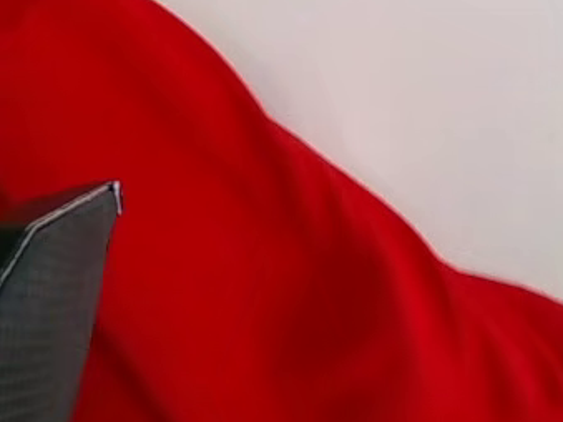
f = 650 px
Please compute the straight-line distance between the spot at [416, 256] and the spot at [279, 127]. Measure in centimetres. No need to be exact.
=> about 5 centimetres
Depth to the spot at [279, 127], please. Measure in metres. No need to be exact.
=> about 0.16 metres
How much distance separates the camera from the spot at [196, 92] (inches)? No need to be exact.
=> about 6 inches
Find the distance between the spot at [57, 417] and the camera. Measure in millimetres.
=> about 82 millimetres
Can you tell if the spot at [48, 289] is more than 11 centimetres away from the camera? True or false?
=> false
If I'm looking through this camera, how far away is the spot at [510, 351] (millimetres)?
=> about 140 millimetres
